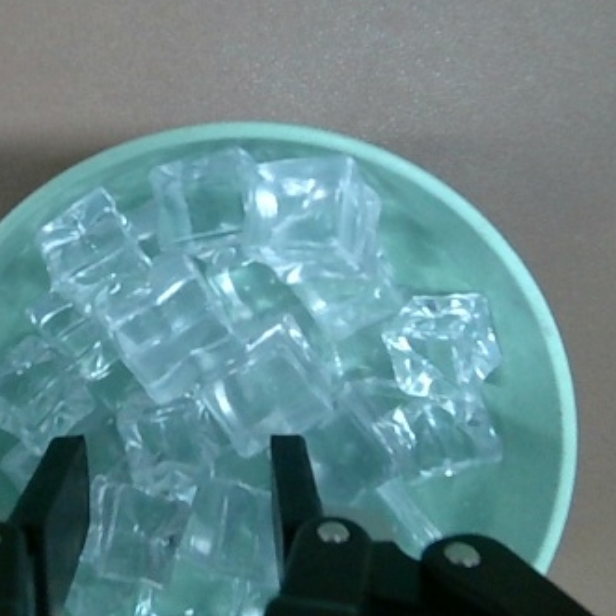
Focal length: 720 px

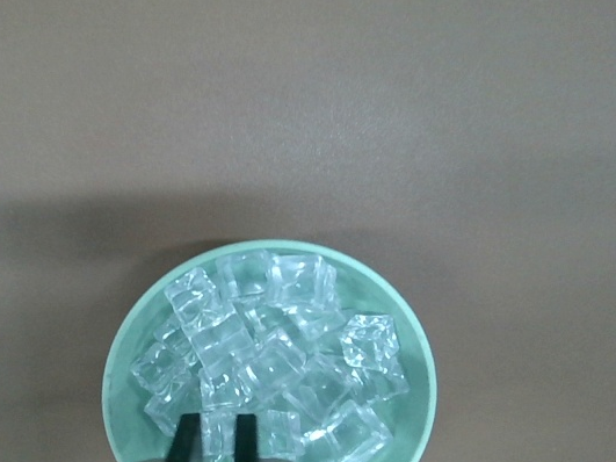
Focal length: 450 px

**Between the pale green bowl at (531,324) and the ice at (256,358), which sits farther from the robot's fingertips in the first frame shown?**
pale green bowl

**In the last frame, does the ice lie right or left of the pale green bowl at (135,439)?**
right

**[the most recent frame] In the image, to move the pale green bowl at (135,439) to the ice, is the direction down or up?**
up

